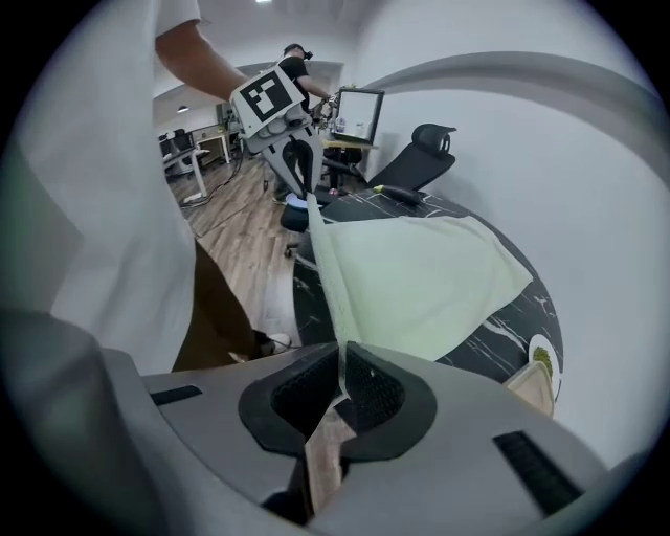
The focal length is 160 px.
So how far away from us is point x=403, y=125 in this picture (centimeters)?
About 119.0 cm.
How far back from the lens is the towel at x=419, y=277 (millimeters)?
It's about 266 mm away.
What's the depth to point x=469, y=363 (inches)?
Approximately 6.9 in.
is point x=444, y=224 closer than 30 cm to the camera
no
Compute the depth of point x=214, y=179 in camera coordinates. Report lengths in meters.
2.242 m, roughly.
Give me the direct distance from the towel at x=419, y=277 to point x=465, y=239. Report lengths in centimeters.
It comes to 23.7 cm.
